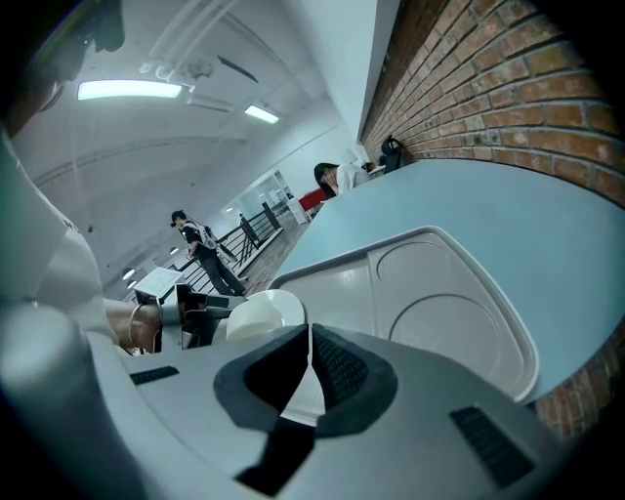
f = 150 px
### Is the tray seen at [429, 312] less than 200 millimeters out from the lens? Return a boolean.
true

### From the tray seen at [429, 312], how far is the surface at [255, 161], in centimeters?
They're about 562.8 centimeters apart.

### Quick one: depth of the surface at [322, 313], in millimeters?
The camera is 191 millimeters from the surface at [322, 313].

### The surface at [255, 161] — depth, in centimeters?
About 435.0 centimeters from the camera.

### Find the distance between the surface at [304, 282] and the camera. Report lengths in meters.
About 0.278 meters.

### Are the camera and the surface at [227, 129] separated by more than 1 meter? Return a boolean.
true

